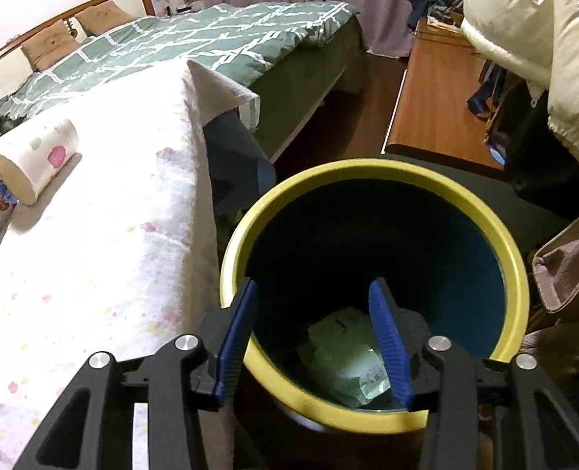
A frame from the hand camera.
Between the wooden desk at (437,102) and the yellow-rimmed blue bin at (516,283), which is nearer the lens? The yellow-rimmed blue bin is closer to the camera.
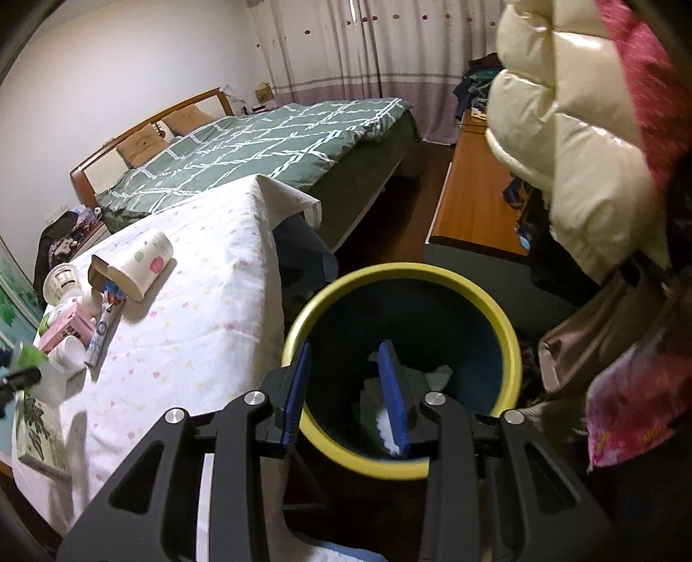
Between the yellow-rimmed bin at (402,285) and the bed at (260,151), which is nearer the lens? The yellow-rimmed bin is closer to the camera.
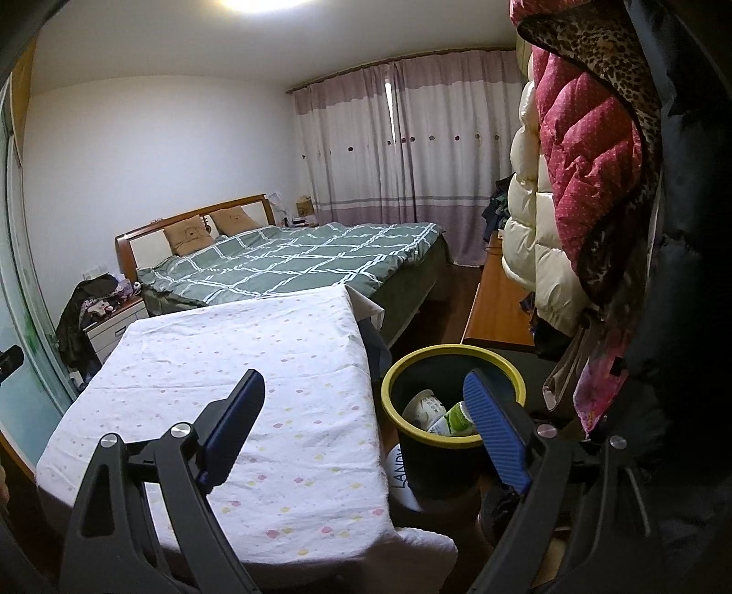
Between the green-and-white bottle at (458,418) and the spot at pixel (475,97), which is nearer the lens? The green-and-white bottle at (458,418) is closer to the camera.
